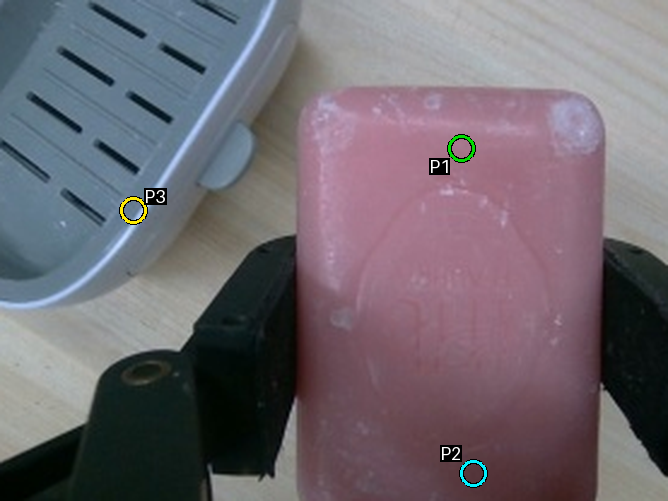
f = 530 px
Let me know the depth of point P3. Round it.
Roughly 0.14 meters.
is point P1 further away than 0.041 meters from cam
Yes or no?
Yes.
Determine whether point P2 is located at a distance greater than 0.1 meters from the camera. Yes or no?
No.
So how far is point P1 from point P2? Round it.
Roughly 0.05 meters.
